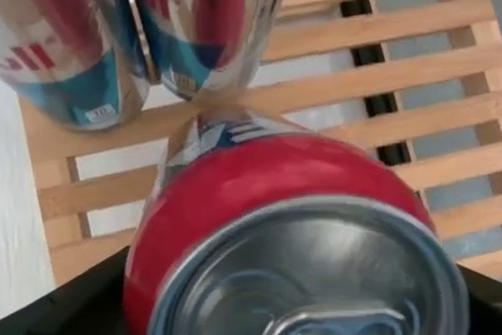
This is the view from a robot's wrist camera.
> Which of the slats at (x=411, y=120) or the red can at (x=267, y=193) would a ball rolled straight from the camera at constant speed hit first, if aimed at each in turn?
the red can
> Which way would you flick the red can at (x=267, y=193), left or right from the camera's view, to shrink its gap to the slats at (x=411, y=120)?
right
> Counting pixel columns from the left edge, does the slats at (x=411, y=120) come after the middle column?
yes
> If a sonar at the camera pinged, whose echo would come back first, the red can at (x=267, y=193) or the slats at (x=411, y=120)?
the red can
